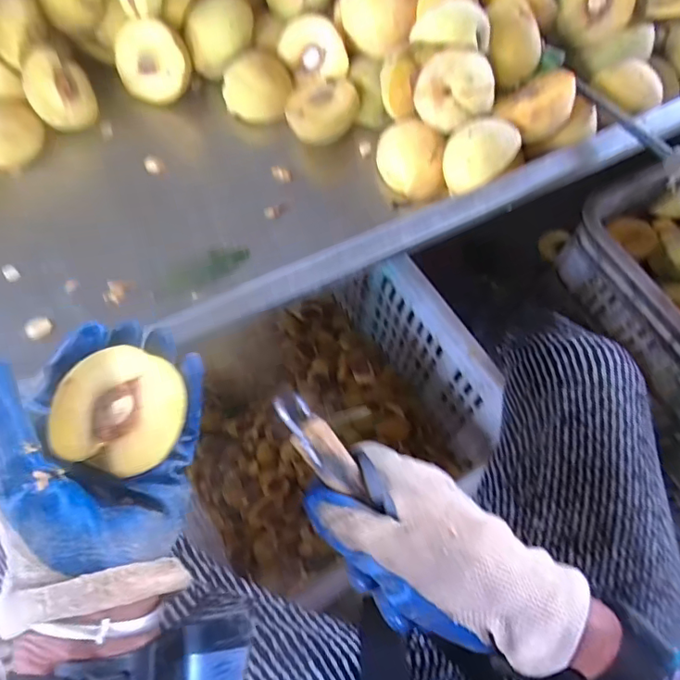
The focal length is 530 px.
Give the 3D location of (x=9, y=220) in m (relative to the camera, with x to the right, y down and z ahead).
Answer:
(-0.283, -0.103, 0.452)

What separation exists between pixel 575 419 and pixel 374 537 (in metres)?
0.215

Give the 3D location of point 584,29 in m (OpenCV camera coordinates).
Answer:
(0.221, -0.281, 0.478)

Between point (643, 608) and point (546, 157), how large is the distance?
0.330 m

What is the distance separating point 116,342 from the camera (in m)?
0.294

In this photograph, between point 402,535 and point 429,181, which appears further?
point 429,181

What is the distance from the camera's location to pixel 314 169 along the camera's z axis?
0.478m

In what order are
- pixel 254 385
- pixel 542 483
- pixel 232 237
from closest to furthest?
pixel 542 483, pixel 232 237, pixel 254 385

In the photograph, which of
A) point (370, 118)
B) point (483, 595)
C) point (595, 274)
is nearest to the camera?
point (483, 595)

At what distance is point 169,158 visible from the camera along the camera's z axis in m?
0.482

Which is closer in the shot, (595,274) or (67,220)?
(67,220)

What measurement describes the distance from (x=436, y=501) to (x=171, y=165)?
1.243 ft

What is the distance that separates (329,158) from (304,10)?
150 millimetres

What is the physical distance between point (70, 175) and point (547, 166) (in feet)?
1.335

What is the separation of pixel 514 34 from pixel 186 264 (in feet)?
1.075

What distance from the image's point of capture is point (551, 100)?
1.361ft

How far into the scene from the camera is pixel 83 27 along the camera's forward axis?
474mm

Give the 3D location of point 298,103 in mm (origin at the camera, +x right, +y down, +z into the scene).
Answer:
(-36, -209, 467)

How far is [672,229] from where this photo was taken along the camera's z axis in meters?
0.664

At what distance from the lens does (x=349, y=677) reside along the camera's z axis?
352mm

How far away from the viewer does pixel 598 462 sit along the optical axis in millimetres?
384

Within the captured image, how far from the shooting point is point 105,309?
0.410m

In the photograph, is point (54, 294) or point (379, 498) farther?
point (54, 294)
